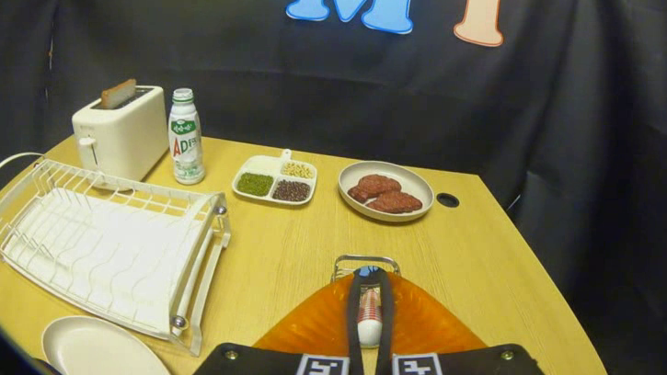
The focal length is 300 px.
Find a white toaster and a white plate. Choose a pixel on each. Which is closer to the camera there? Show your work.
White toaster: pixel (120, 134), depth ≈ 35.5 cm
White plate: pixel (415, 185), depth ≈ 62.2 cm
Depths: 35.5 < 62.2
Closer: white toaster
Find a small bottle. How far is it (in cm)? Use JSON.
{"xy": [181, 118], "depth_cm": 41.8}
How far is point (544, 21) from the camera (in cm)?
77.0
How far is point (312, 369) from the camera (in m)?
0.061
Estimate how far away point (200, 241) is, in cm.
28.8
